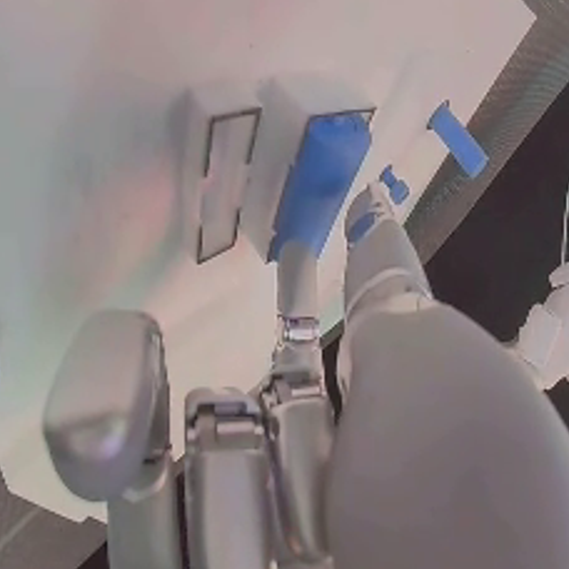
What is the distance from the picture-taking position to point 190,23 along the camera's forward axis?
8.2 cm

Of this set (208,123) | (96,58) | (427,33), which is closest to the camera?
(96,58)

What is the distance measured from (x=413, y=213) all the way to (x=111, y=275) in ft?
1.081

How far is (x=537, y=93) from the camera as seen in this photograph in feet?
1.193

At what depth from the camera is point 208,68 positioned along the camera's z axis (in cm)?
9.5

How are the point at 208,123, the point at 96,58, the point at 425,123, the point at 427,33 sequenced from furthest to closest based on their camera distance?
1. the point at 425,123
2. the point at 427,33
3. the point at 208,123
4. the point at 96,58

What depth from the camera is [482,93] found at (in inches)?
9.52

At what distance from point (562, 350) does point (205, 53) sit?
0.344 metres

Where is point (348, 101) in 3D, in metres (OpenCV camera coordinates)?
(0.023, -0.058, 0.125)

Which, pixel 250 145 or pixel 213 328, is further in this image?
pixel 213 328

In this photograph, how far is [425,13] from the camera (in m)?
0.130

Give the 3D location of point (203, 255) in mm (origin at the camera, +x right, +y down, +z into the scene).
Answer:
(-32, -9, 134)

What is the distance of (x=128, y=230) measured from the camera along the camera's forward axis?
0.115 metres

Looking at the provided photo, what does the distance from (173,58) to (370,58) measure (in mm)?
86

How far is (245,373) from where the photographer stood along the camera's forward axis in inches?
12.82

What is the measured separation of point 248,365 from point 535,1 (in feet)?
1.139

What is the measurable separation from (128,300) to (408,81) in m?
0.159

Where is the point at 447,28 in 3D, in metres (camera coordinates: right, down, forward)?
(0.079, -0.113, 0.147)

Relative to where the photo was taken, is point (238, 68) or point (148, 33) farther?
point (238, 68)

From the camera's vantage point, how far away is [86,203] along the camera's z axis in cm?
9.5

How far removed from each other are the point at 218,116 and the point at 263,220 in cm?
5.5

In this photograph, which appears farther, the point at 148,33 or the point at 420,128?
the point at 420,128

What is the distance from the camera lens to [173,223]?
0.129 metres
